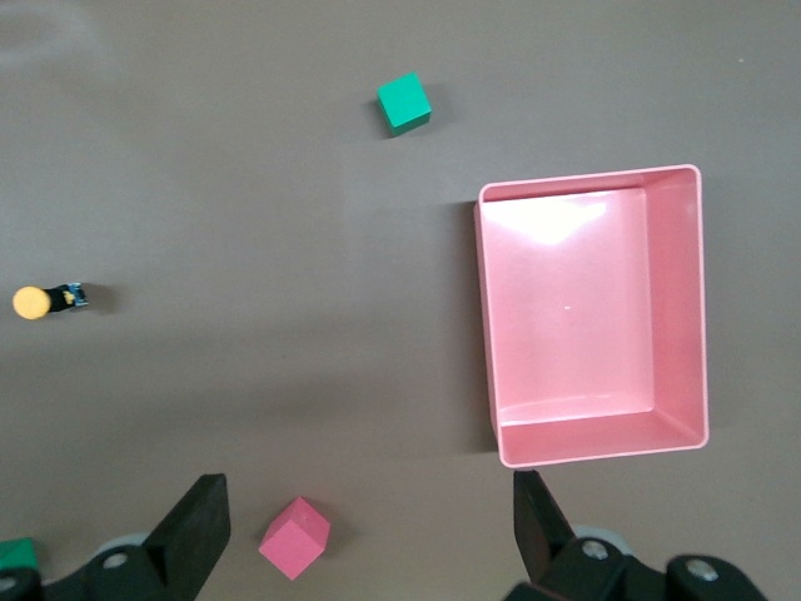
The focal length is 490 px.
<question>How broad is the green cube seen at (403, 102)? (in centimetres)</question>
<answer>~5.5 cm</answer>
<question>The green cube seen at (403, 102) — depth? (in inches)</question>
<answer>~21.6 in</answer>
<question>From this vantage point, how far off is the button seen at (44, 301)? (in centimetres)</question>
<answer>~51.4 cm</answer>
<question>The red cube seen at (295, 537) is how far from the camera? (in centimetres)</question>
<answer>~58.4 cm</answer>
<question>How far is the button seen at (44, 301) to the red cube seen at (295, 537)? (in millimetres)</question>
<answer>~390 mm</answer>
